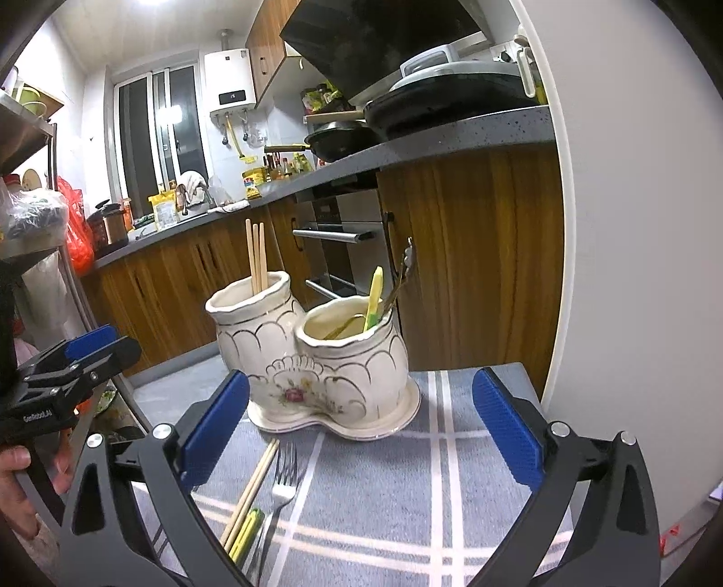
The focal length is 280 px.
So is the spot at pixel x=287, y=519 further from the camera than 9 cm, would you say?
Yes
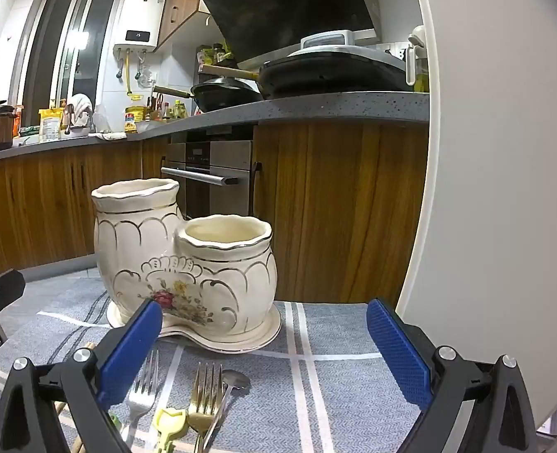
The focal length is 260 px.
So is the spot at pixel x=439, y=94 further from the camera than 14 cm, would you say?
Yes
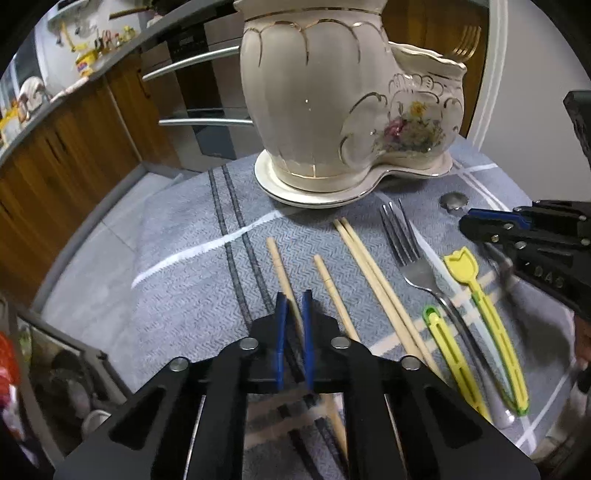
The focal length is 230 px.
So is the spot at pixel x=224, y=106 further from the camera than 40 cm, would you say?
Yes
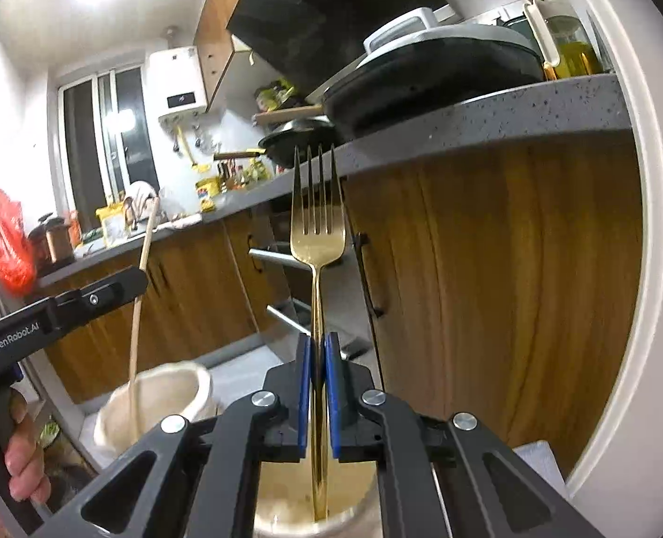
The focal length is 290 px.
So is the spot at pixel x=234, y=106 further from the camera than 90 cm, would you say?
Yes
